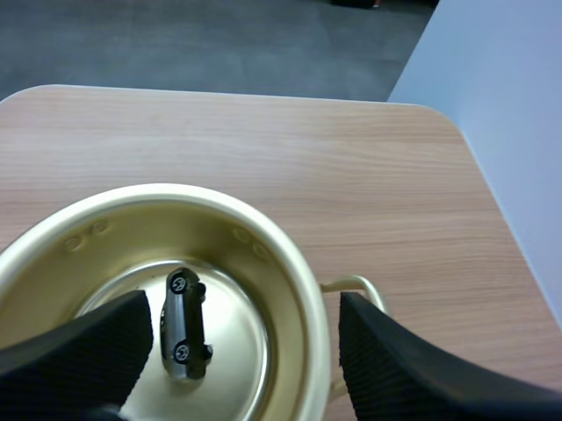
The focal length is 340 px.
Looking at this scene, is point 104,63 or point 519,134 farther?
point 104,63

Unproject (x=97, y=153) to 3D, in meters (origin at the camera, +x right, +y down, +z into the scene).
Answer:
(-0.152, -0.049, 0.278)

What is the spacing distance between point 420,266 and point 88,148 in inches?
11.49

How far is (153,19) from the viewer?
1.60m

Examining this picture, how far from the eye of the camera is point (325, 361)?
161 mm

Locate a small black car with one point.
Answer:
(185,324)

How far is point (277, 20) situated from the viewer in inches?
70.12

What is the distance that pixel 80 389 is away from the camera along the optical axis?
7.8cm

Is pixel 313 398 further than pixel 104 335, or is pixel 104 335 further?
pixel 313 398

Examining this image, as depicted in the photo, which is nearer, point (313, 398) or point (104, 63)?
point (313, 398)

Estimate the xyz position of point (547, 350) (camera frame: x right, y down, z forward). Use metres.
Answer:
(0.208, 0.108, 0.265)

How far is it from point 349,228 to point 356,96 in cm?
143.8

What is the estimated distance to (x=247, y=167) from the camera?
30.0 centimetres

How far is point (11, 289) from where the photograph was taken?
0.16 meters

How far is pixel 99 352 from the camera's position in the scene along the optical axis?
3.35 inches

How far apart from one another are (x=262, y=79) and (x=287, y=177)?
1356 mm

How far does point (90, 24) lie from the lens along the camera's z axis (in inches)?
59.18

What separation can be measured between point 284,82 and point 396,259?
1.41 meters
